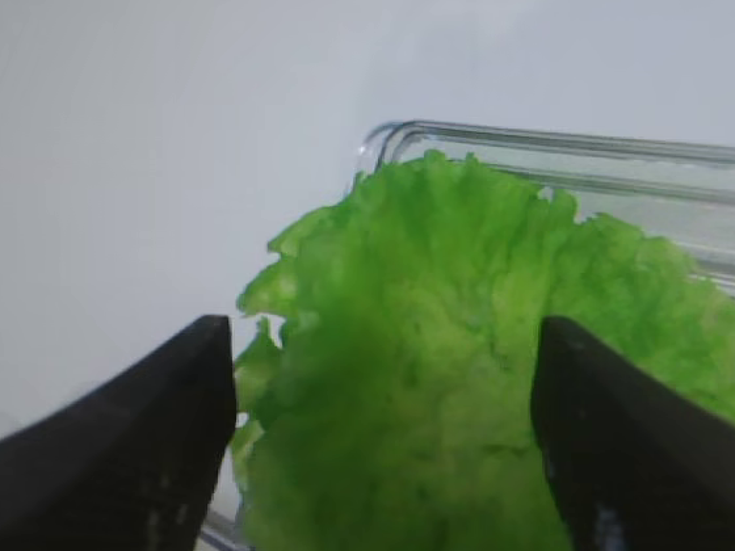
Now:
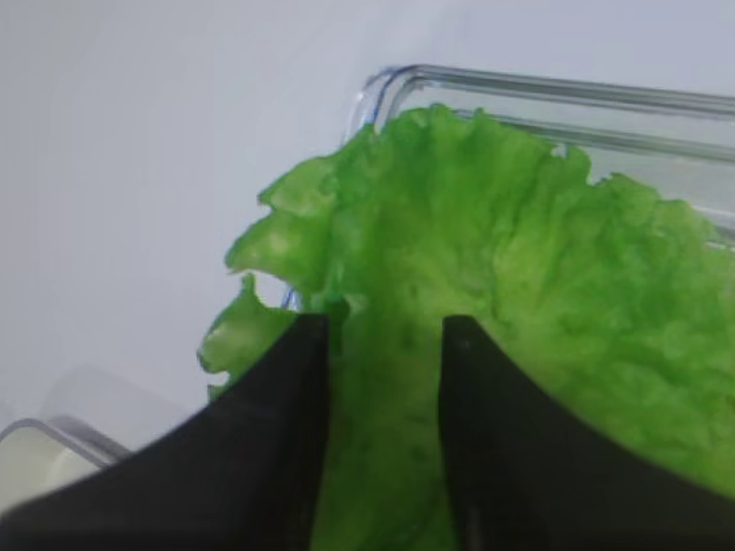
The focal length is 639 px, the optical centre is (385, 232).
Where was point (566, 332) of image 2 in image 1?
hidden
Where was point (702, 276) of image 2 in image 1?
[684, 305]
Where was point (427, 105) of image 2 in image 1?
[423, 153]
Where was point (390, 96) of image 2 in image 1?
[391, 150]
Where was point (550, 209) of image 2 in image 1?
[541, 247]
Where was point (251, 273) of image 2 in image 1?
[264, 317]
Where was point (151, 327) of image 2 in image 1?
hidden
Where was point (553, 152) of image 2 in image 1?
[540, 194]
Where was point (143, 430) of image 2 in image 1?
hidden
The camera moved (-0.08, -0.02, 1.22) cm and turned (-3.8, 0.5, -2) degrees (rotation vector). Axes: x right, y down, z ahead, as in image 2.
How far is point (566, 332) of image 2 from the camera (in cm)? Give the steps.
In image 1: hidden, so can't triangulate
Estimated depth ≈ 15.3 cm
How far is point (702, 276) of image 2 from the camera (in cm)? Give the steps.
In image 1: (684, 305)
Lens distortion: small
Without the rotation = (684, 305) rotated by (3.8, -0.5, 2) degrees = (674, 272)
Shift in x = 674 − 702 = -28 px
Pixels from centre = 674 − 385 = 289 px
Depth = (focal length × move right − pixels from centre × move ahead) / shift = (639 × (-0.08) − 289 × 1.22) / (-28) = (-51.12 − 352.58) / (-28) = -403.7 / (-28) = 14.4 cm
